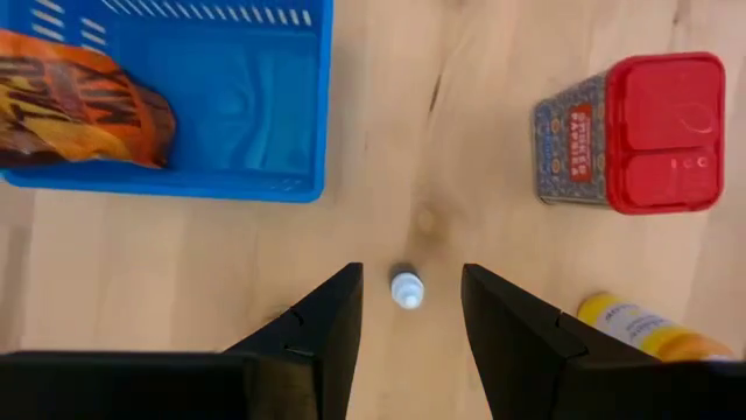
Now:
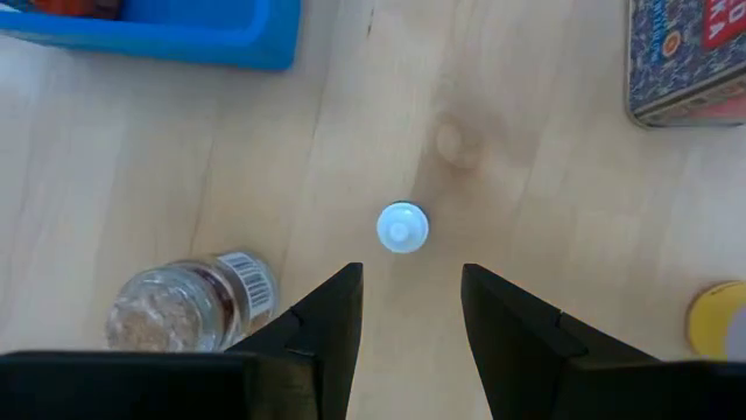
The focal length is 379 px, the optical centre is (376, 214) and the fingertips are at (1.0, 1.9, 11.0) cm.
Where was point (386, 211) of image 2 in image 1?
[395, 283]
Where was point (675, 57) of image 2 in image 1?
[558, 175]
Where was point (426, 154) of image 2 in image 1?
[411, 231]
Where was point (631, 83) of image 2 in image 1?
[537, 178]
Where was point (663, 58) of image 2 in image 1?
[552, 172]
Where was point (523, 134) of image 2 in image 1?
[474, 211]
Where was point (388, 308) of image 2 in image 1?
[398, 348]
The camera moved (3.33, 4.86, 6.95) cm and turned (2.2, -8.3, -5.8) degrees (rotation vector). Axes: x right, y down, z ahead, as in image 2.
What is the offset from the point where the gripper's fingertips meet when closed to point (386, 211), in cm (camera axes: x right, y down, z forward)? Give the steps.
In image 1: (395, 283)
Lens distortion: small
Corrected for the turn = (395, 283) rotated by (-2.2, 8.3, 5.8) degrees = (443, 304)
Shift in y = 304 − 211 = 93 px
Pixels from centre = 304 − 214 = 90 px
Depth = (focal length × move down − pixels from centre × move ahead) / shift = (379 × 4.86 − 90 × 6.95) / 93 = (1841.94 − 625.5) / 93 = 1216.44 / 93 = 13.1 cm
Right of the camera = (x − centre x) × depth / focal length = (386 − 376) × 13.1 / 379 = 0.3 cm
Down from the camera = (y − centre y) × depth / focal length = (211 − 214) × 13.1 / 379 = -0.1 cm
From the fingertips = (right, down, depth) − fingertips = (0.3, -0.1, 13.1) − (1.0, 1.9, 11.0) = (-0.7, -2.0, 2.1) cm
Between the fingers? no
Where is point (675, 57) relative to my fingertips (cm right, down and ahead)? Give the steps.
In image 1: (558, 175)
Lens distortion: small
Corrected for the turn = (558, 175) rotated by (-2.2, 8.3, 5.8) degrees = (633, 210)
Shift in y = 210 − 57 = 153 px
Pixels from centre = 210 − 214 = -4 px
Depth = (focal length × move down − pixels from centre × move ahead) / shift = (379 × 4.86 − (-4) × 6.95) / 153 = (1841.94 − (-27.8)) / 153 = 1869.74 / 153 = 12.2 cm
Right of the camera ≈ 9.8 cm
Down from the camera ≈ -5.1 cm
From the fingertips = (right, down, depth) − fingertips = (9.8, -5.1, 12.2) − (1.0, 1.9, 11.0) = (8.8, -7.0, 1.2) cm
Between the fingers? no
